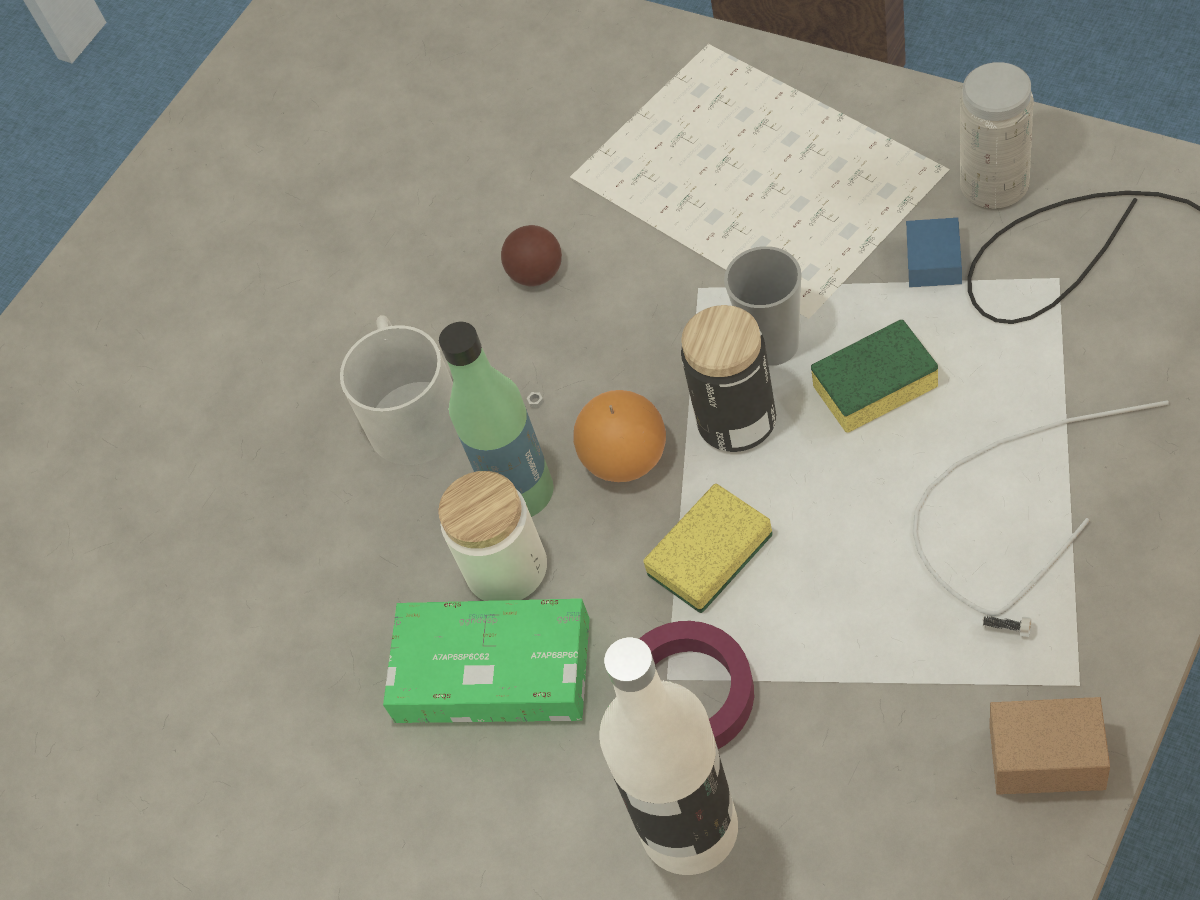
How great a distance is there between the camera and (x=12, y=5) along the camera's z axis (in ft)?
11.323

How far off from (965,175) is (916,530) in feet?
1.162

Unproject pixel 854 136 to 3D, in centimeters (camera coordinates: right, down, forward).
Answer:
(24.3, -30.0, 171.0)

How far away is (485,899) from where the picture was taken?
137.2cm

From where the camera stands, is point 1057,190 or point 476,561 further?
point 1057,190

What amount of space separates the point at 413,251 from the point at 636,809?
0.680 meters

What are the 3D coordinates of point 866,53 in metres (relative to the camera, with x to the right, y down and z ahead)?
(0.432, -0.643, 2.902)

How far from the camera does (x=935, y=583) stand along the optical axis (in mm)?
1447

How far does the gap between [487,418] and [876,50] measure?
167.5 centimetres

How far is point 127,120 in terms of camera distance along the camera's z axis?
322.8cm

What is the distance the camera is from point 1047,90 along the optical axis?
2901mm

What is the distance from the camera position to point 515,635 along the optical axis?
1.446 metres

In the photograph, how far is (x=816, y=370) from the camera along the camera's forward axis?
60.50 inches

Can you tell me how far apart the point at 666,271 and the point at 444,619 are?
16.16 inches

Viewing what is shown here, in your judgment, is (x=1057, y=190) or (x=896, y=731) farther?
(x=1057, y=190)

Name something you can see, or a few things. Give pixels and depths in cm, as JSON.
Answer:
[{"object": "jar", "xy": [728, 378], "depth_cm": 145.1}, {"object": "ball", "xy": [531, 255], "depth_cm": 163.7}]

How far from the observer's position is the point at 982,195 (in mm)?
1621

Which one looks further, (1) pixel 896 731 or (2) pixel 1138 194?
(2) pixel 1138 194
